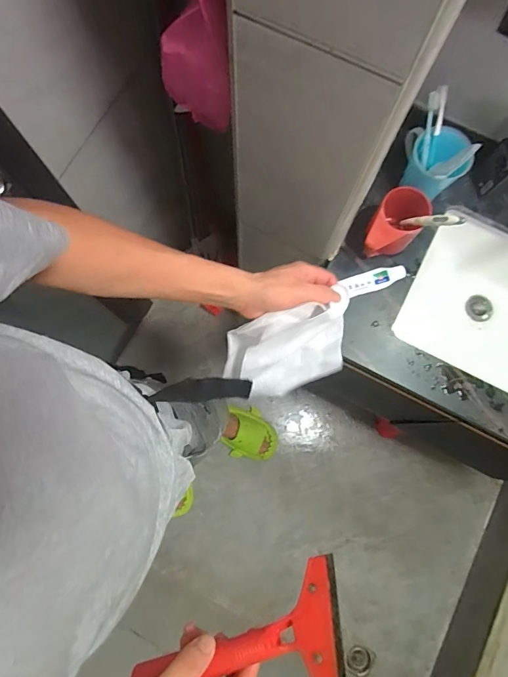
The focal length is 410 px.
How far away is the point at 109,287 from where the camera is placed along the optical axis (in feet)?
1.430

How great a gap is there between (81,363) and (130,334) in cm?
108.3

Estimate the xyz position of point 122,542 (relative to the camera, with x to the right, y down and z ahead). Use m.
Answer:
(-0.120, 0.185, 0.375)

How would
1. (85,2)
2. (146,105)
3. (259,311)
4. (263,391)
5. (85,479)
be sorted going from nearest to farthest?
1. (85,479)
2. (259,311)
3. (263,391)
4. (85,2)
5. (146,105)

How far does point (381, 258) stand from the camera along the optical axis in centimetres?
73.5

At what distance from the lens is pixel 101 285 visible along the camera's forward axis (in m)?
0.430

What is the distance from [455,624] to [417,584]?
14.9cm

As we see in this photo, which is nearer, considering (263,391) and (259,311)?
(259,311)

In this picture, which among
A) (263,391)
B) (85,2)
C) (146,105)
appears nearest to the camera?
(263,391)

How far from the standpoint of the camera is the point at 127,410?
0.450m

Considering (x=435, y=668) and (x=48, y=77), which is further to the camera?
(x=435, y=668)

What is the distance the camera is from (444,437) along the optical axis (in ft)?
3.680

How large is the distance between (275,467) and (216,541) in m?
0.317

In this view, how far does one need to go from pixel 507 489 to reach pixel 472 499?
0.110 meters

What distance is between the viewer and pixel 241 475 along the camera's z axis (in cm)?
141.8

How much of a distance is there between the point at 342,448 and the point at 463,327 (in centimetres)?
67.0

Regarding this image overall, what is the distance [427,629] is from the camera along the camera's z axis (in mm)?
1337

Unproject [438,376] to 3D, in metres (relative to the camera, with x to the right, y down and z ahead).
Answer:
(0.314, 0.065, 0.701)

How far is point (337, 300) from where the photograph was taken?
500 mm

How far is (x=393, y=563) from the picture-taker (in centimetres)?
137.7

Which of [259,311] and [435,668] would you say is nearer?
[259,311]

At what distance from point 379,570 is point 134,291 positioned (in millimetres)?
1358

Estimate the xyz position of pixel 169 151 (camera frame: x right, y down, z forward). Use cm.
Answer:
(-21.2, -46.8, 102.9)
